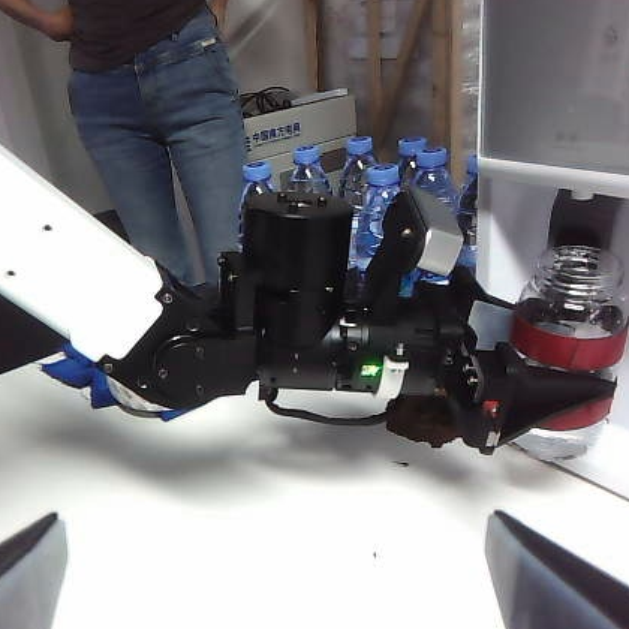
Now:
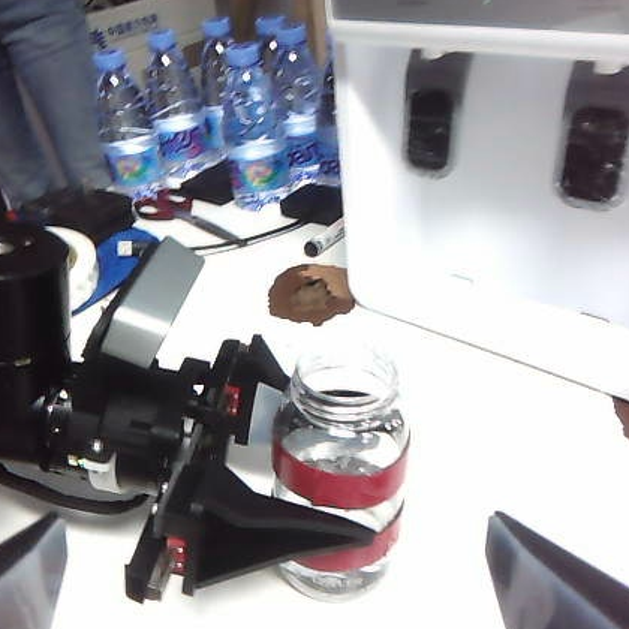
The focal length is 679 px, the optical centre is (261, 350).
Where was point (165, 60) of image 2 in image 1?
[308, 173]
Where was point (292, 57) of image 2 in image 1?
[432, 177]
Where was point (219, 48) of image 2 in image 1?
[360, 165]
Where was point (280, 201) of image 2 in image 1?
hidden
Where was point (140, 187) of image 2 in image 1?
hidden
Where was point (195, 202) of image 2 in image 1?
hidden
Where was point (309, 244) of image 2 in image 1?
hidden
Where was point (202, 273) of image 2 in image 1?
hidden
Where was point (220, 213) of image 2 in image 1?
hidden
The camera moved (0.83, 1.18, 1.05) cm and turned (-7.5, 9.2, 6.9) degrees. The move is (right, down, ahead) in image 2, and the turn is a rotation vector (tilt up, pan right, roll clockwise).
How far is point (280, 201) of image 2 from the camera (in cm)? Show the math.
Match in image 1: hidden, so can't triangulate
Estimated depth ~ 75.3 cm
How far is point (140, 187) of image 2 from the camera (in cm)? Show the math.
Match in image 1: hidden, so can't triangulate
Estimated depth ~ 81.4 cm
